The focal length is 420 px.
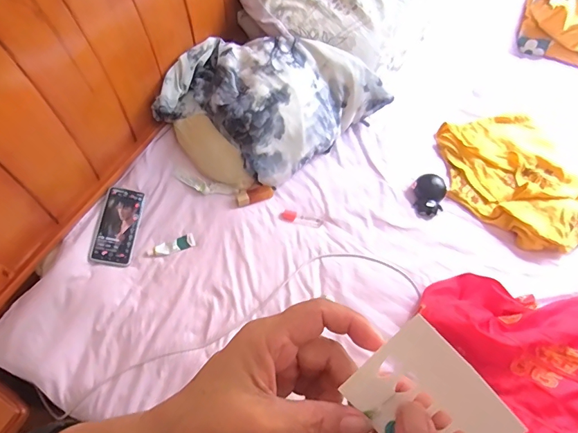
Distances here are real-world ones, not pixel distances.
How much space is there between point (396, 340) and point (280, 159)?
0.697m

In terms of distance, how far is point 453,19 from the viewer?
3.639ft

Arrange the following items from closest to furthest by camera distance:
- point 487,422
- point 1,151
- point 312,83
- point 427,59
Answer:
point 487,422 → point 1,151 → point 312,83 → point 427,59

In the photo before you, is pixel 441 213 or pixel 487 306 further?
pixel 441 213

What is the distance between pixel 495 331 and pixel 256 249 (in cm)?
45.4

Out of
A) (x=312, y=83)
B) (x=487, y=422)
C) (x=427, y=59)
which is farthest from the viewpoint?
(x=427, y=59)

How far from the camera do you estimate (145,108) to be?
86.9cm

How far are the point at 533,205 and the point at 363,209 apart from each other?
350 millimetres

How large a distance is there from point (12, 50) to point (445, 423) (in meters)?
0.704

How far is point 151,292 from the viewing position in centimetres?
79.4

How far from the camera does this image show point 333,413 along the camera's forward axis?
0.222m

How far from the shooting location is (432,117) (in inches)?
41.61

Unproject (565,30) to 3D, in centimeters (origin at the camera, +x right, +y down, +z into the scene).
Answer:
(70.0, -47.4, 112.1)

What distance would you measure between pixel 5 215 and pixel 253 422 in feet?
2.266

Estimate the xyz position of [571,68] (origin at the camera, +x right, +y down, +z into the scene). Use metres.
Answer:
(0.747, -0.393, 1.175)

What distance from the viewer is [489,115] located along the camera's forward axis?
1.091 metres

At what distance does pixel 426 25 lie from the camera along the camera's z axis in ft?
3.505

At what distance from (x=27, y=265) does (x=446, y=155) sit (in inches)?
36.26

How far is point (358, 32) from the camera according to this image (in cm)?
96.8

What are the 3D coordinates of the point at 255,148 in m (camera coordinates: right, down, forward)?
(-0.070, -0.141, 0.865)

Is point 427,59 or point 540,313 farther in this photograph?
point 427,59

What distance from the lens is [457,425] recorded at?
20.7 cm

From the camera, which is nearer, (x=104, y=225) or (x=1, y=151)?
(x=1, y=151)
